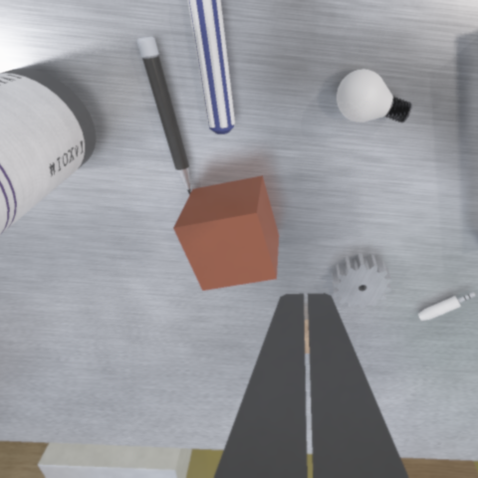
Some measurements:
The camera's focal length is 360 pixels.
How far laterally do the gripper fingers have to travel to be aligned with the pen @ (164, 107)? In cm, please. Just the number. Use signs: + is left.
7.7
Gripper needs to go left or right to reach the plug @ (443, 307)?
right
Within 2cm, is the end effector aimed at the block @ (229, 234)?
No.
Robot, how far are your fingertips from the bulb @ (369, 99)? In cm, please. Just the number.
11.9
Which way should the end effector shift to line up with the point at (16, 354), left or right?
left
